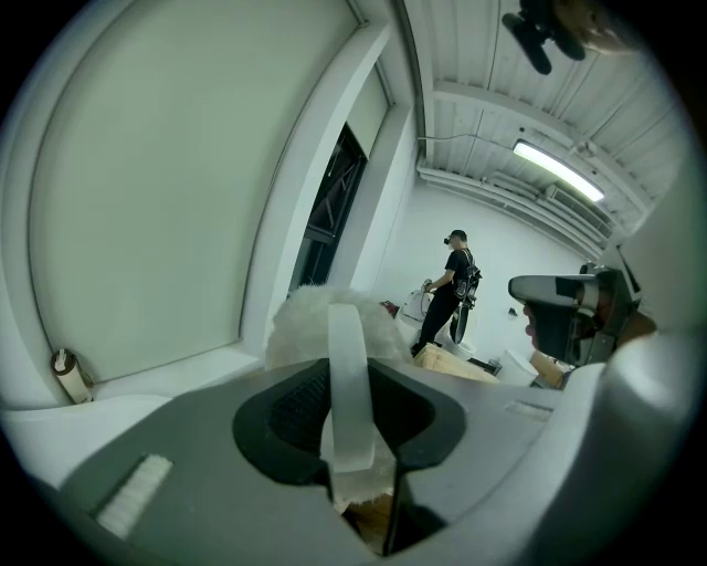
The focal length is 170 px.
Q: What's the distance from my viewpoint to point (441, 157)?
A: 2.0 meters from the camera.
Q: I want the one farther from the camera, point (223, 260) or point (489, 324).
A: My answer is point (489, 324).
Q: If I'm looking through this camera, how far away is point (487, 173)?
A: Somewhere near 1.8 meters.
